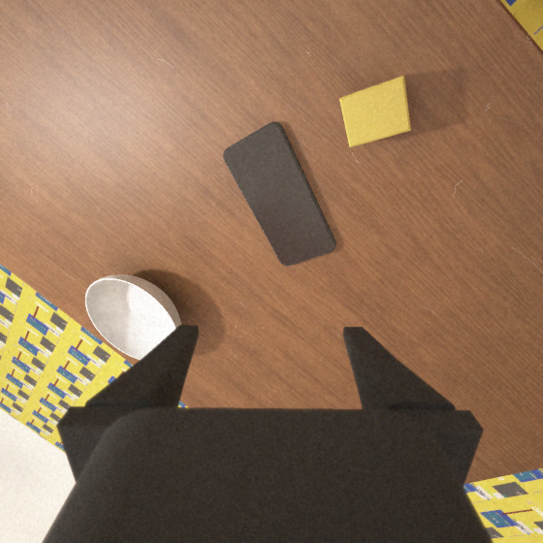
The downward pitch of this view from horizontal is 54°.
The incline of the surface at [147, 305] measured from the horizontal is 0°.
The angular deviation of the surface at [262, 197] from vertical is 90°.
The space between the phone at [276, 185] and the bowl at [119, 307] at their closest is 167 mm.
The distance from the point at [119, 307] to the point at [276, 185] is 336 mm.
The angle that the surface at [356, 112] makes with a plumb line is 90°.
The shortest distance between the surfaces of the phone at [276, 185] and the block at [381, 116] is 54 mm.
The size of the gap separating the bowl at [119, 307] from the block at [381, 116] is 299 mm.
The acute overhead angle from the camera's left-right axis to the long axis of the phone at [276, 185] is 61°.
